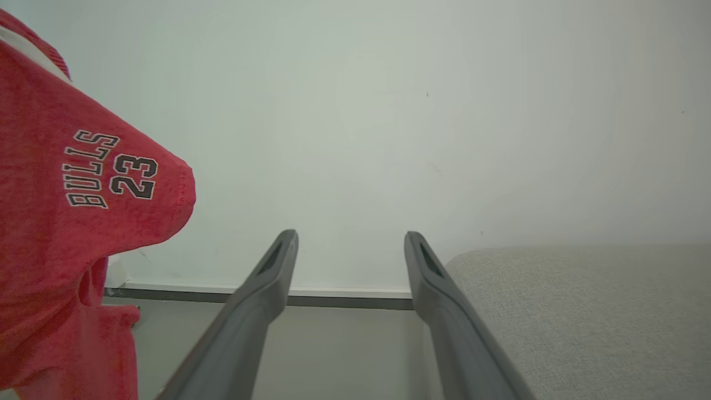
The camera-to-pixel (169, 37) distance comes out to 61.1 cm.
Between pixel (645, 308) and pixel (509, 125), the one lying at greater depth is pixel (509, 125).
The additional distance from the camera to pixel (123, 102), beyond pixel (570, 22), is 18.7 cm.
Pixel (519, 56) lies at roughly 53.7 cm from the camera.
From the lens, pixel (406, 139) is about 63.2 cm away.
